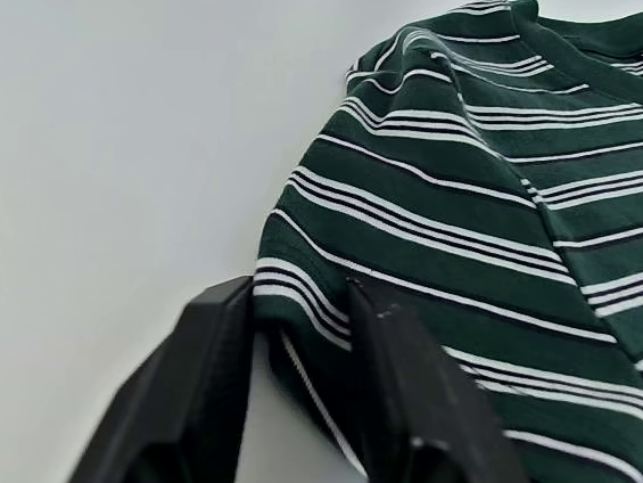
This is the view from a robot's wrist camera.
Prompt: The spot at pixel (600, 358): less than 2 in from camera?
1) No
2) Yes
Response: 1

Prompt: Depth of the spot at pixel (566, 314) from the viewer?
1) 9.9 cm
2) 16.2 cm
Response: 1

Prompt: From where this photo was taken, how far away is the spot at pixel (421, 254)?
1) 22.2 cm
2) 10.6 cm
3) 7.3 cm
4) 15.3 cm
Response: 2

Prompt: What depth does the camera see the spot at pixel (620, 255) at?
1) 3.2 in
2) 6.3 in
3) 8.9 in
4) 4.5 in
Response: 4

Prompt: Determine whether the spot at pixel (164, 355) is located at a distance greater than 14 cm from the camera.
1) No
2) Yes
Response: 1

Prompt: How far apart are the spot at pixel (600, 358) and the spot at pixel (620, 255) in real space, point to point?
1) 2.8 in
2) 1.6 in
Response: 2

